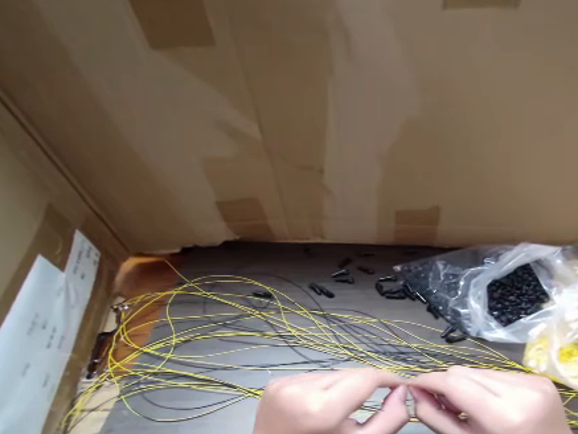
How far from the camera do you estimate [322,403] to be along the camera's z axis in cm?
22.1

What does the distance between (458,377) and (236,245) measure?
43.8cm

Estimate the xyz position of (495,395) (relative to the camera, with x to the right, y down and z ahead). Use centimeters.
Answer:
(12.1, 13.4, 20.5)

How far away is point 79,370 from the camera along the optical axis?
425mm

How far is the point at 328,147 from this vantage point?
477 millimetres

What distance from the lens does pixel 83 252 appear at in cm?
51.1

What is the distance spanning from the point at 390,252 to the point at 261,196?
0.611 feet

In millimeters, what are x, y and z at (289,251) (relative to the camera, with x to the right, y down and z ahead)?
(0, 61, 585)

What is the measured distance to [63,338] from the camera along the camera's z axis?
0.42 metres

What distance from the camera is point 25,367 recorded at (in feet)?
1.17

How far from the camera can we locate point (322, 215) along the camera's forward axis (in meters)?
0.55

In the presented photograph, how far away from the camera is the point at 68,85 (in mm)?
457

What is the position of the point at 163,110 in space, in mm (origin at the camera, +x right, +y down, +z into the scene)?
(-110, -120, 474)

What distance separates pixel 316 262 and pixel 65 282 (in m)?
0.27

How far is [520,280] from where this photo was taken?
0.45 metres

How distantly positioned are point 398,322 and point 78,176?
403 millimetres

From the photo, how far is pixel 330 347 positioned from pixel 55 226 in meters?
0.32
